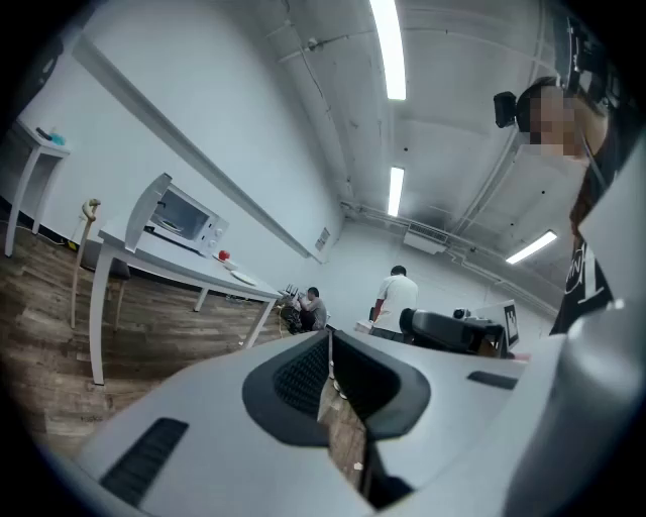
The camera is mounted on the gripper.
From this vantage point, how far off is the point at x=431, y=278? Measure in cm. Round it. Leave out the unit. 349
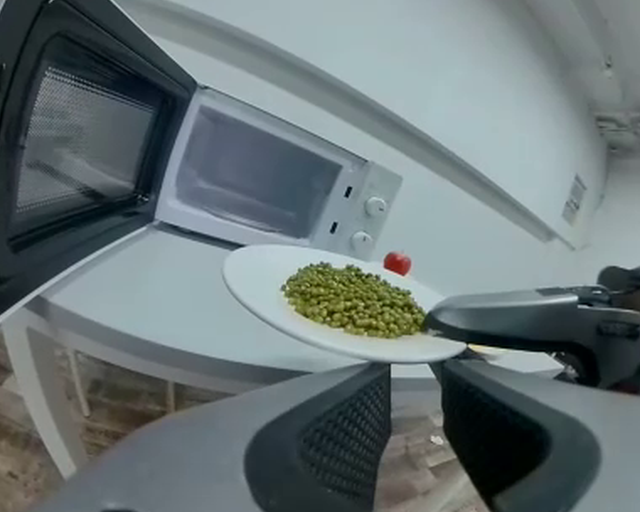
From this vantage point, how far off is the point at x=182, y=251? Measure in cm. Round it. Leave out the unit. 42
